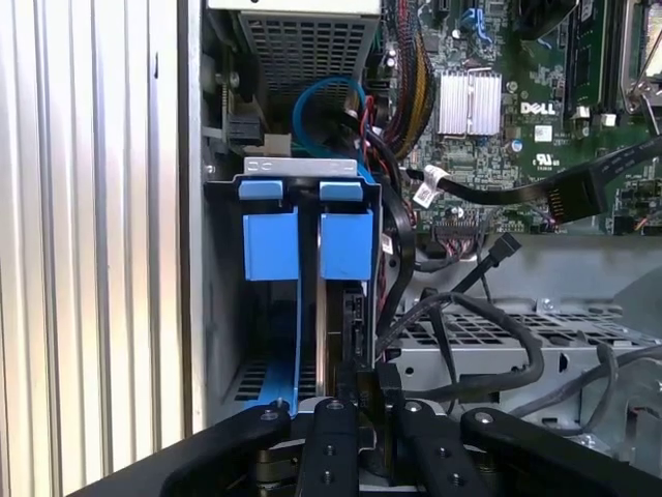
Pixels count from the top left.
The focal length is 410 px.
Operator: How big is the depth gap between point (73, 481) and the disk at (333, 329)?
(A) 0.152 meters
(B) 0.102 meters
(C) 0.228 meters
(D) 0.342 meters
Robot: A
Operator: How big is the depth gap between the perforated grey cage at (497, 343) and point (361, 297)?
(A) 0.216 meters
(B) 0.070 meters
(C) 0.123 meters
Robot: B
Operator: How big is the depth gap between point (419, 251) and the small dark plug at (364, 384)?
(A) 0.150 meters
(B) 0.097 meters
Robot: A
